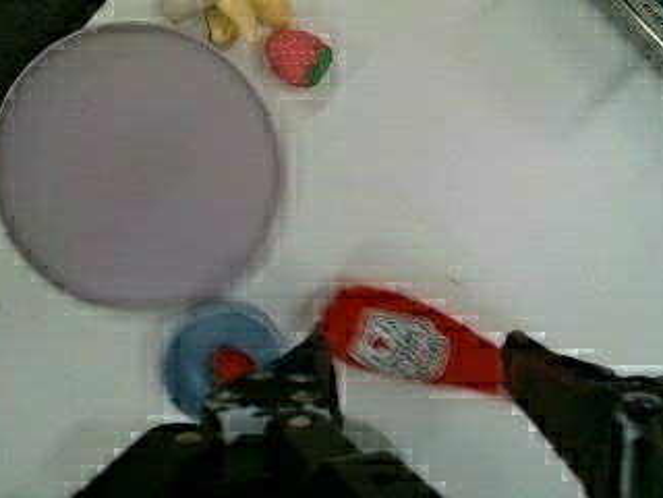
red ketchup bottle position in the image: (413, 345)
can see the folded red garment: no
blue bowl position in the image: (212, 351)
